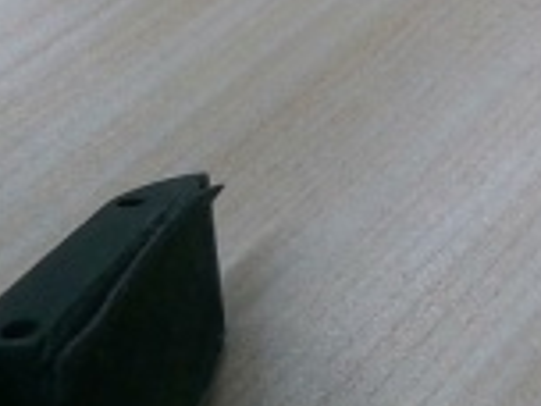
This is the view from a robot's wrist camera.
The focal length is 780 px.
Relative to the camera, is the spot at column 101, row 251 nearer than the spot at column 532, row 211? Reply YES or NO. YES
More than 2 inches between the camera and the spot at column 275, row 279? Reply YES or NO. YES
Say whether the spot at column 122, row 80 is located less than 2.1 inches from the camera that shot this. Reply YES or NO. NO
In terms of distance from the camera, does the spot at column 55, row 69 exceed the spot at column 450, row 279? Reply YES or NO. YES
